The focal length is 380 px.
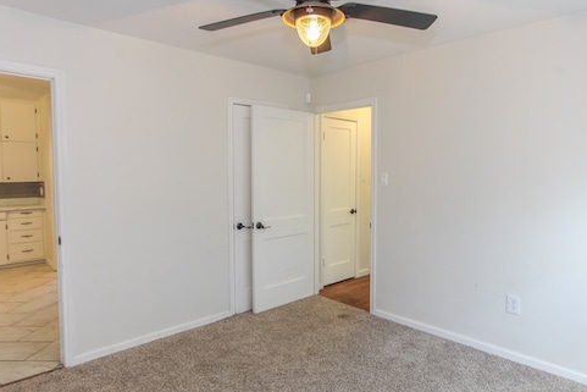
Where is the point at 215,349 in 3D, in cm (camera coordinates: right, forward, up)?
(-62, 307, -123)

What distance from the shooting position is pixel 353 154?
4.78 meters

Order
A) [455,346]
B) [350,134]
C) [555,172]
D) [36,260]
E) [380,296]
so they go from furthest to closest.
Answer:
[36,260] > [350,134] > [380,296] > [455,346] > [555,172]

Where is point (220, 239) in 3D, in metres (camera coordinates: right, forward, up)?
(-0.69, 3.67, -0.42)

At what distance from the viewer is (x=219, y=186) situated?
363 centimetres

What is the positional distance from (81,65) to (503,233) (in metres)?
3.39

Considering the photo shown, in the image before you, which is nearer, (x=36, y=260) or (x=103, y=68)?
(x=103, y=68)

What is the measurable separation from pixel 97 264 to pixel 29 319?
152 centimetres

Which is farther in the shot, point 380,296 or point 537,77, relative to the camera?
point 380,296

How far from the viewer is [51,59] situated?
8.98ft

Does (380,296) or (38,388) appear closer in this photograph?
(38,388)

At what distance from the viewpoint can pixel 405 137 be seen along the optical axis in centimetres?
337

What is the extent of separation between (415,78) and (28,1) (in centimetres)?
286

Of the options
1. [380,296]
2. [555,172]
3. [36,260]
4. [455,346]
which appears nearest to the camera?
[555,172]

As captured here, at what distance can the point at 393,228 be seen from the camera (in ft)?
11.5

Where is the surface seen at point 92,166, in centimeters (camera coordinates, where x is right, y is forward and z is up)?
(-150, 292, 22)

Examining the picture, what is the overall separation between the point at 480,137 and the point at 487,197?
474 mm

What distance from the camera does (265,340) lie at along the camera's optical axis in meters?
3.21

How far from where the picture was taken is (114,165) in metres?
3.02

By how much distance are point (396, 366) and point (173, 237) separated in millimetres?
2100

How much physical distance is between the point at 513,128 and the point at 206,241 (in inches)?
108

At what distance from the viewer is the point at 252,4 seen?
7.76 feet

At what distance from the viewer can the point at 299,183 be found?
13.5 ft
